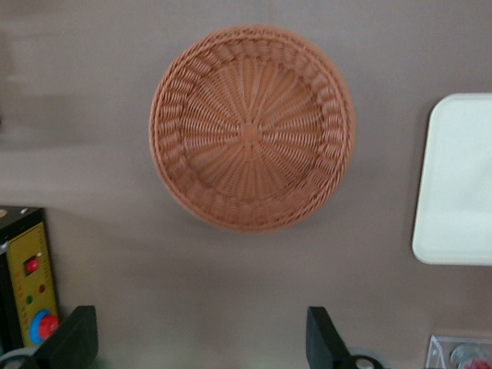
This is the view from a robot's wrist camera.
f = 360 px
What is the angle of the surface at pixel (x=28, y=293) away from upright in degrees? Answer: 2°
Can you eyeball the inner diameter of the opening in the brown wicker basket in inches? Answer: 10.8 inches
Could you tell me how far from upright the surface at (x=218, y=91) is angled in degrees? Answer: 89°
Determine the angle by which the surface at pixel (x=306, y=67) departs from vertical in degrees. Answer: 28°
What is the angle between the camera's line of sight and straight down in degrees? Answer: 16°
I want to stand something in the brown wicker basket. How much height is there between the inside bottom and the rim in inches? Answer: 1.7 inches
